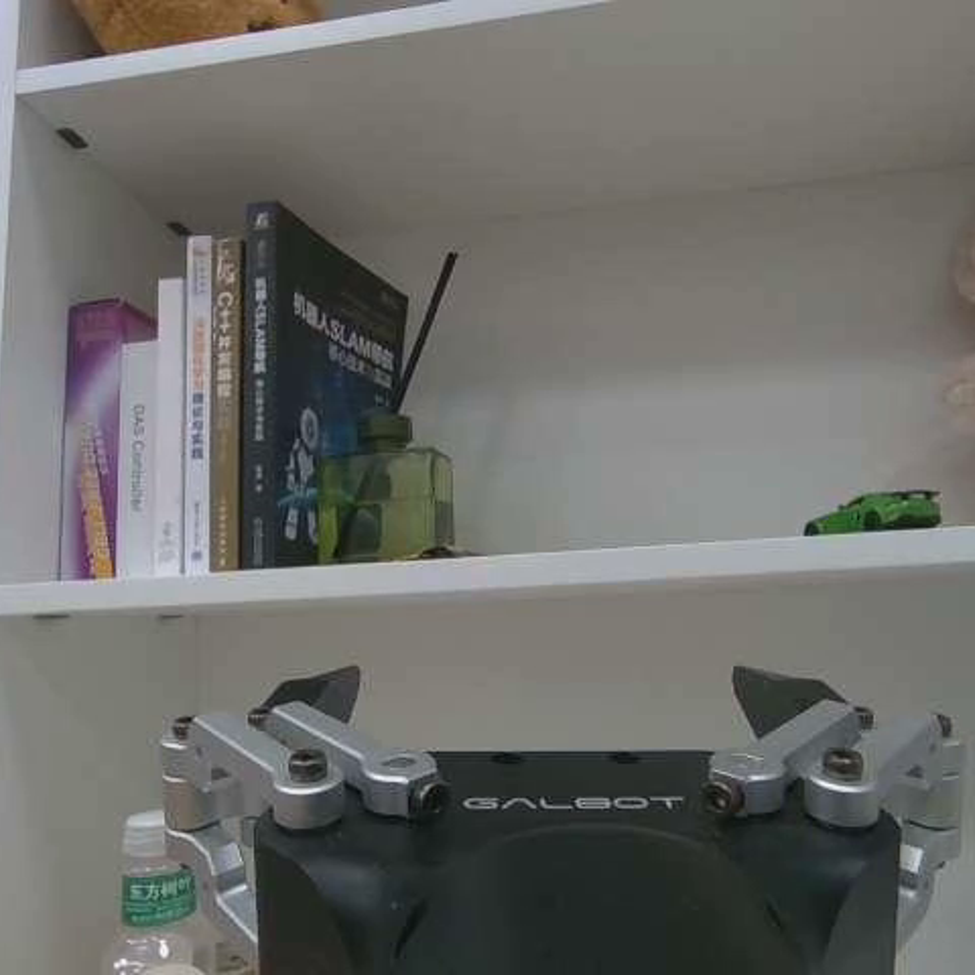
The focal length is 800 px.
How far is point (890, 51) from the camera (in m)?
0.520
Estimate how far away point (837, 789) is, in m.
0.122
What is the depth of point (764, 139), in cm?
61.0
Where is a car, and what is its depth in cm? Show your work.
Location: (874, 510)
Endpoints: (816, 516), (940, 507)
Size in pixels = √((940 − 816)² + (516 − 507)²) = 124 px
Physical size ≈ 6.7 cm
Depth = focal length × physical size / size in pixels = 800 × 6.7 / 124 = 43.2 cm
